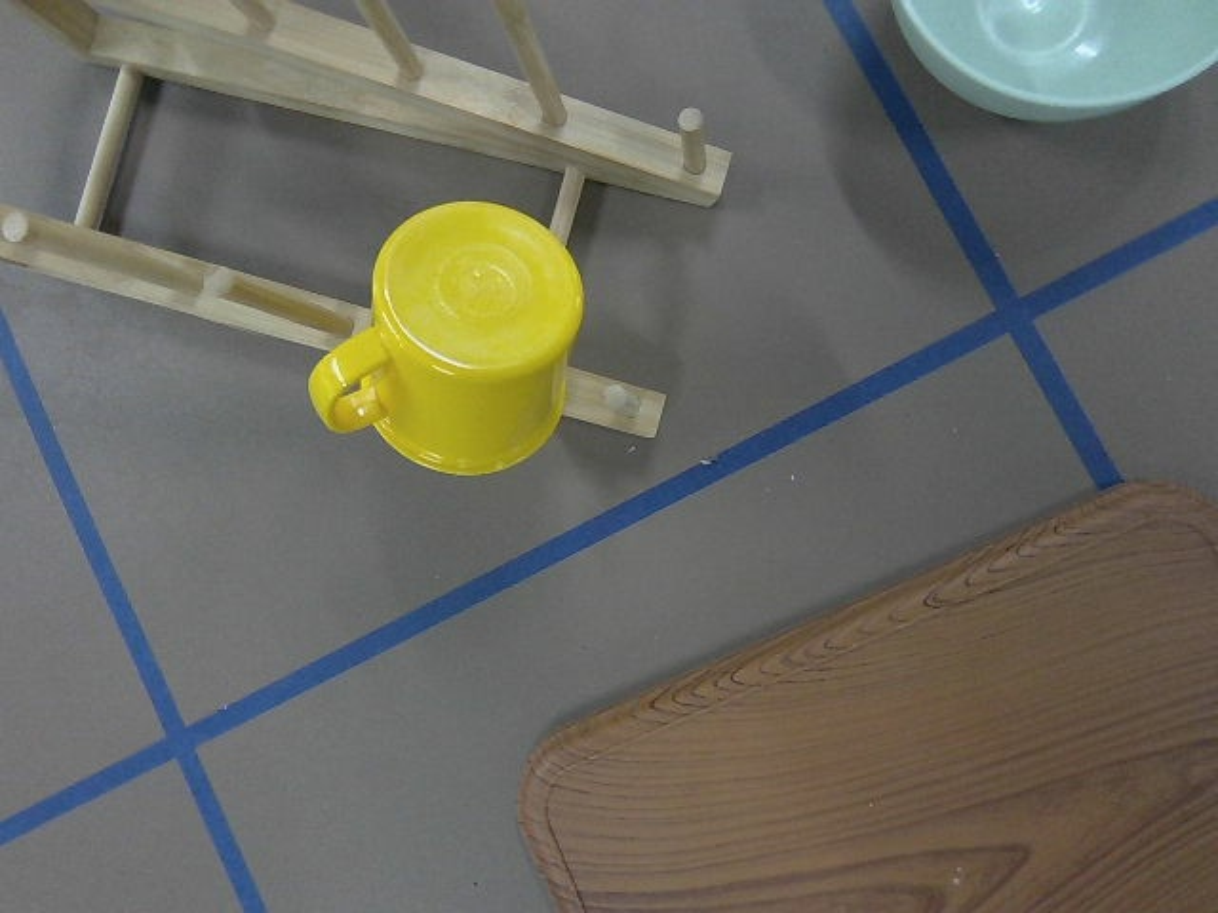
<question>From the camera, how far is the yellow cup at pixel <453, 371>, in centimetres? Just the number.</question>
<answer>26.4</answer>
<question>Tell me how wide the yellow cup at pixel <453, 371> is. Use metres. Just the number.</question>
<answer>0.063</answer>
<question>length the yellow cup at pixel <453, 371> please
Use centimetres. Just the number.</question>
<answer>9.4</answer>
